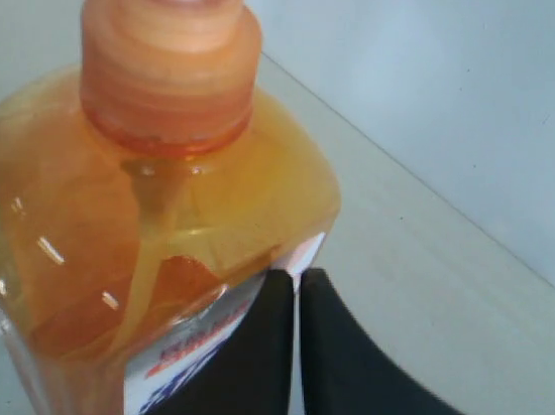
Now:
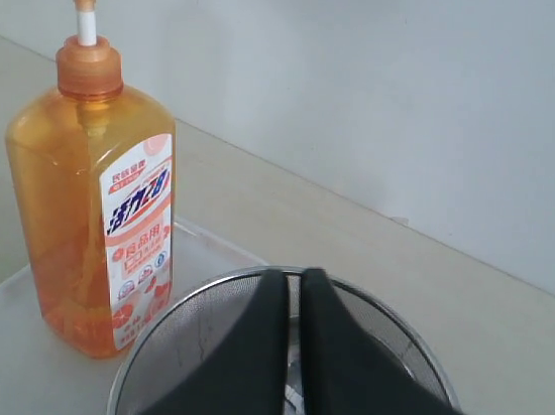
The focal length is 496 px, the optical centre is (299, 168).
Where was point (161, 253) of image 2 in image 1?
hidden
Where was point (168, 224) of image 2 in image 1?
hidden
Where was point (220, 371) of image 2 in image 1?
on the gripper
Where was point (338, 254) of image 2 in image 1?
[487, 348]
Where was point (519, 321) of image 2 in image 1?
out of view
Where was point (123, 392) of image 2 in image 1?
out of view
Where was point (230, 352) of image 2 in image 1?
on the gripper
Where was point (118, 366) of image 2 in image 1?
out of view
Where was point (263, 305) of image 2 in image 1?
on the gripper
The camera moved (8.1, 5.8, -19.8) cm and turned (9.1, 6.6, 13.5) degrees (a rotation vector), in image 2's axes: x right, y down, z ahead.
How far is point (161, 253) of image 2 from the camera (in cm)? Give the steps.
Same point in image 1: hidden, so can't triangulate
Depth ≈ 38.4 cm
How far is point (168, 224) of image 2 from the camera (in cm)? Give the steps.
Same point in image 1: hidden, so can't triangulate
Depth ≈ 37.6 cm
